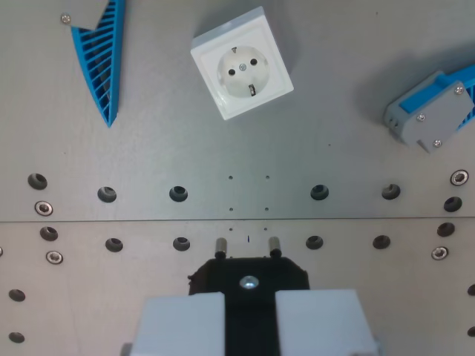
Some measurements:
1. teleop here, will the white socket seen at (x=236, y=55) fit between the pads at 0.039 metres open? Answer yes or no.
no
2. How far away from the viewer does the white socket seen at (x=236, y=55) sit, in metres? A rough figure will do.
around 0.34 metres
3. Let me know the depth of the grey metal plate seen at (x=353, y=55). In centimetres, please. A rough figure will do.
around 39 centimetres
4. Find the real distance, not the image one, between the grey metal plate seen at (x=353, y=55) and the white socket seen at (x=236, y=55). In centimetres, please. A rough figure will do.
around 11 centimetres
